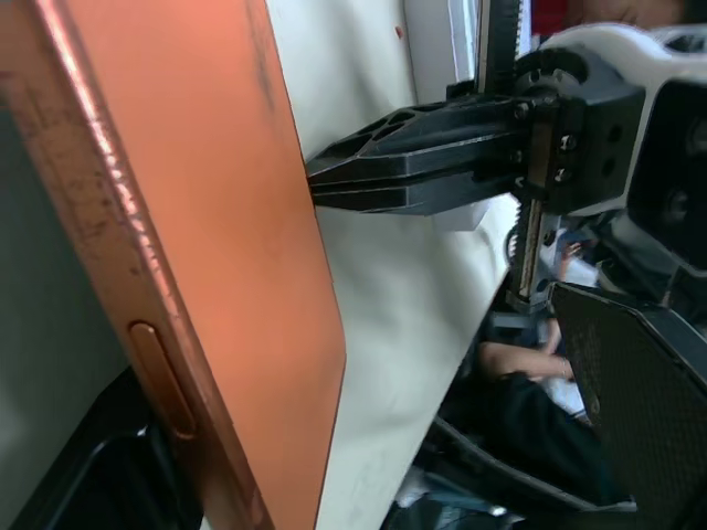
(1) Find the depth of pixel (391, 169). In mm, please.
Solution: The depth of pixel (391, 169) is 112 mm.
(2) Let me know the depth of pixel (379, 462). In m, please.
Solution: Looking through the camera, pixel (379, 462) is about 0.177 m away.
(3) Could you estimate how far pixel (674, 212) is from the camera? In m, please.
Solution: The camera sees pixel (674, 212) at a depth of 0.113 m.
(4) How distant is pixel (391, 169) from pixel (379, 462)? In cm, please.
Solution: The 3D distance between pixel (379, 462) and pixel (391, 169) comes to 12.4 cm.
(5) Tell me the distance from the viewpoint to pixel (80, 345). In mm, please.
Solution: The depth of pixel (80, 345) is 72 mm.
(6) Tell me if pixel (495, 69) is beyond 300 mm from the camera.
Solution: nope
